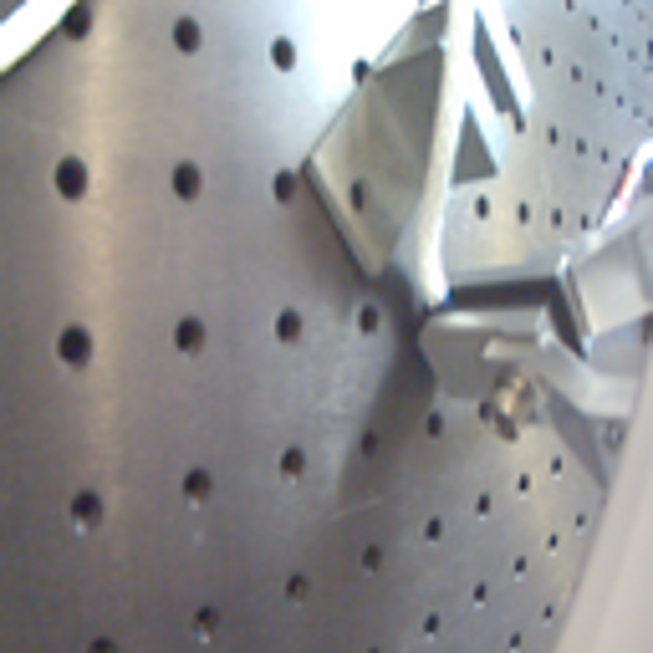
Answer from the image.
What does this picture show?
It shows a close, slightly blurry view of a perforated metal surface with angular metal parts on it.
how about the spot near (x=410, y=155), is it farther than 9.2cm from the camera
Yes
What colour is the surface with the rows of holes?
Silvery grey
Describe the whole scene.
A metal plate with a regular grid of dark round holes fills most of the view. Angled metal pieces stand on the right side, with a shiny bolt-like part near them. A smooth, pale shape fills the lower right edge, and the image is somewhat blurry.
